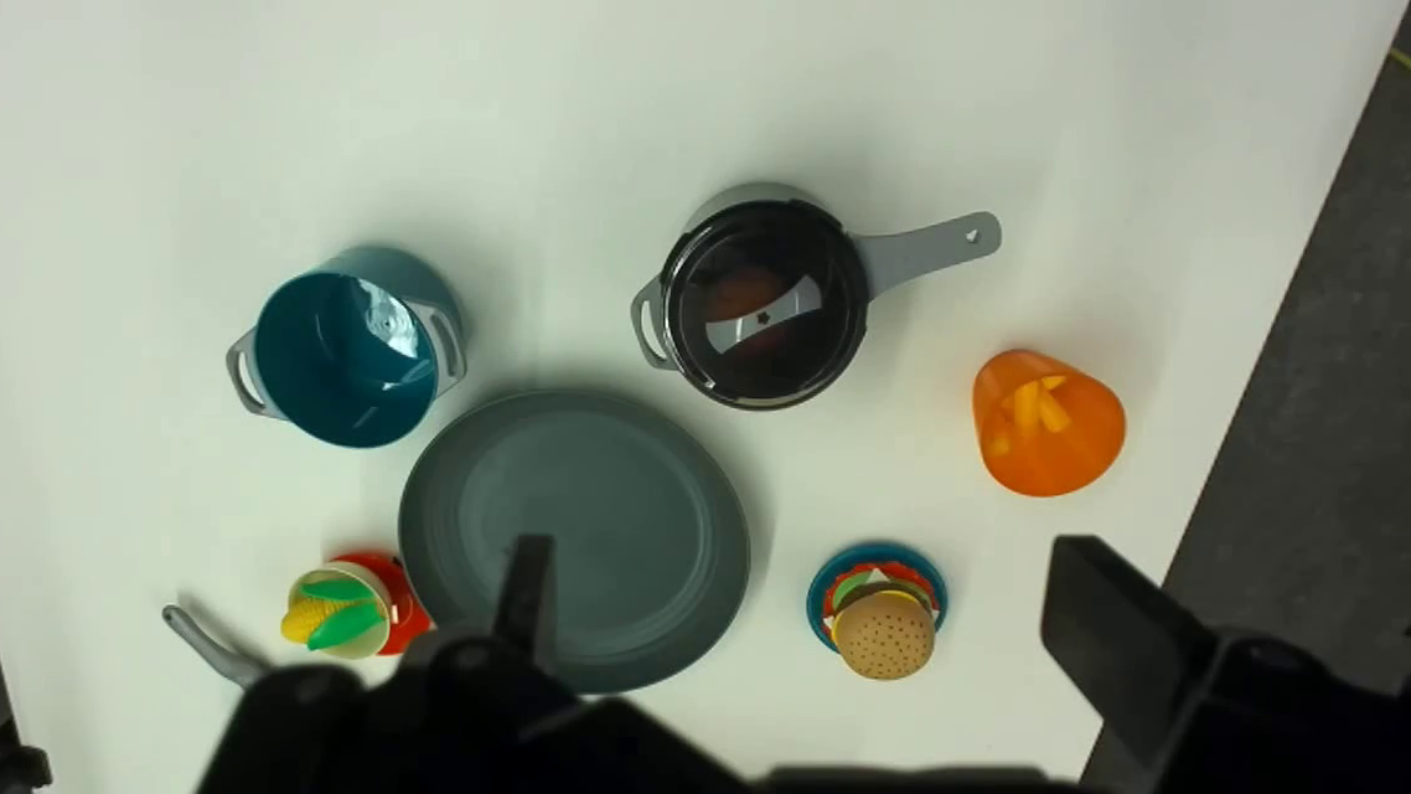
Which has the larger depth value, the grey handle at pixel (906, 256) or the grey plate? The grey plate sits farther back.
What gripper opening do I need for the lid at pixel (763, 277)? I'd put it at 11.3cm.
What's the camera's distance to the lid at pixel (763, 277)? The lid at pixel (763, 277) sits about 49.7cm away.
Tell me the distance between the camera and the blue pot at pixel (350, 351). About 63.4cm.
